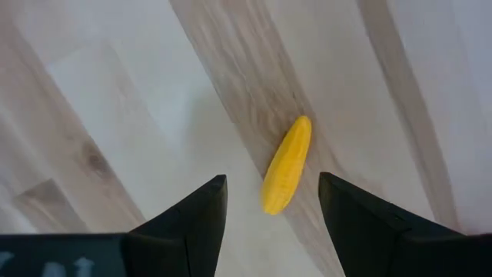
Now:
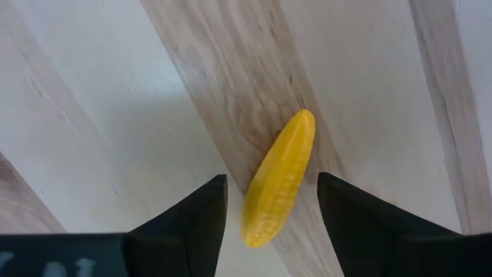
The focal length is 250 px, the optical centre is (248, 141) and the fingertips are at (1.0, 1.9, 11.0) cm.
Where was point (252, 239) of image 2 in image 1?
[269, 207]
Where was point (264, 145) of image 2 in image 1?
[276, 141]
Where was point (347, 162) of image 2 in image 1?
[339, 154]
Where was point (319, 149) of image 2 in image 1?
[316, 143]
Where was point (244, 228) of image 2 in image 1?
[263, 199]
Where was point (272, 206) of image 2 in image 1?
[283, 184]
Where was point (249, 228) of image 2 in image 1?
[267, 199]
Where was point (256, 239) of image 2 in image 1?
[272, 207]
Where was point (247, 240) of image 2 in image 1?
[265, 208]
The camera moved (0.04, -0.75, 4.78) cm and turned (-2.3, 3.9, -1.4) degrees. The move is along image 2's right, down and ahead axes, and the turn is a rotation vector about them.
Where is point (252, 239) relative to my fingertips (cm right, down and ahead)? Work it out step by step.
In image 1: (269, 207)
Lens distortion: small
Corrected for the turn = (269, 207) rotated by (2.3, -3.9, 1.4) degrees = (250, 196)
Parallax in y = 196 − 239 = -43 px
Pixels from centre = 196 − 141 = 55 px
Depth = (focal length × move down − pixels from centre × move ahead) ÷ parallax = (250 × (-0.75) − 55 × 4.78) ÷ (-43) = (-187.5 − 262.9) ÷ (-43) = -450.4 ÷ (-43) = 10.5 cm
Right of the camera = (x − centre x) × depth ÷ focal length = (252 − 248) × 10.5 ÷ 250 = 0.2 cm
Down from the camera = (y − centre y) × depth ÷ focal length = (239 − 141) × 10.5 ÷ 250 = 4.1 cm
From the fingertips = (right, down, depth) − fingertips = (0.2, 4.1, 10.5) − (1.0, 1.9, 11.0) = (-0.8, 2.2, -0.5) cm
Between the fingers? no
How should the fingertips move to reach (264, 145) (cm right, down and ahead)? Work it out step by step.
In image 1: (276, 141)
Lens distortion: small
Corrected for the turn = (276, 141) rotated by (2.3, -3.9, 1.4) degrees = (259, 131)
Parallax in y = 131 − 145 = -14 px
Pixels from centre = 131 − 141 = -10 px
Depth = (focal length × move down − pixels from centre × move ahead) ÷ parallax = (250 × (-0.75) − (-10) × 4.78) ÷ (-14) = (-187.5 − (-47.8)) ÷ (-14) = -139.7 ÷ (-14) = 10.0 cm
Right of the camera = (x − centre x) × depth ÷ focal length = (264 − 248) × 10.0 ÷ 250 = 0.6 cm
Down from the camera = (y − centre y) × depth ÷ focal length = (145 − 141) × 10.0 ÷ 250 = 0.2 cm
From the fingertips = (right, down, depth) − fingertips = (0.6, 0.2, 10.0) − (1.0, 1.9, 11.0) = (-0.4, -1.7, -1.0) cm
Between the fingers? no
